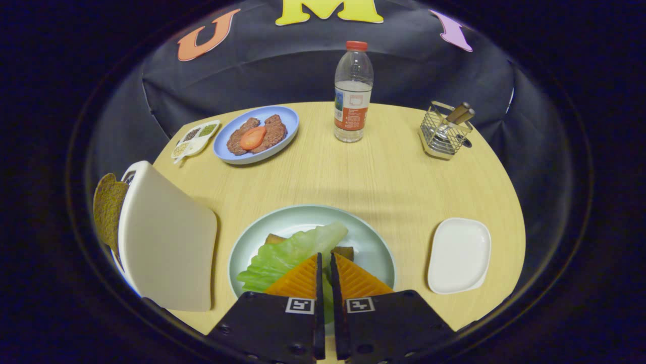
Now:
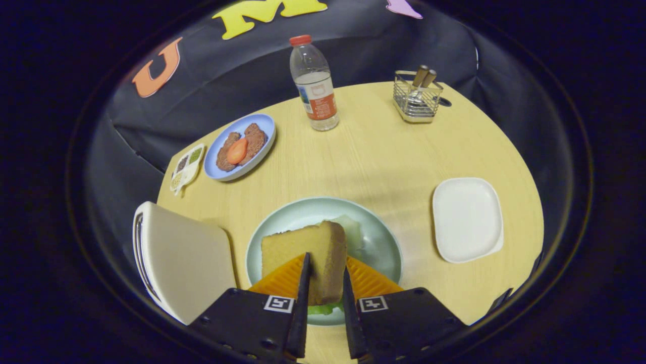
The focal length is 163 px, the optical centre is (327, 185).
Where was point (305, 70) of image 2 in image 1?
[350, 76]
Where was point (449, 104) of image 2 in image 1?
[469, 145]
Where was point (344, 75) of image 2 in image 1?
[378, 92]
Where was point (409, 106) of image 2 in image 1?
[434, 139]
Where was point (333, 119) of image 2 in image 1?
[358, 132]
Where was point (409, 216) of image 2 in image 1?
[408, 245]
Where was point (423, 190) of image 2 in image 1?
[427, 223]
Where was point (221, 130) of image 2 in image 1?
[242, 112]
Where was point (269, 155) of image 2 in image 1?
[284, 150]
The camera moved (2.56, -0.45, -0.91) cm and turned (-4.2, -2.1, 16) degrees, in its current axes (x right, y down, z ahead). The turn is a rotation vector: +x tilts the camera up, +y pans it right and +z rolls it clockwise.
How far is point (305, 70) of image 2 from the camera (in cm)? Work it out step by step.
Same point in image 1: (350, 76)
Lens distortion: too large to triangulate
Depth ≈ 18.7 cm
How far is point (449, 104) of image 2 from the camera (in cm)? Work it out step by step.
Same point in image 1: (469, 145)
Lens distortion: too large to triangulate
Depth ≈ 30.9 cm
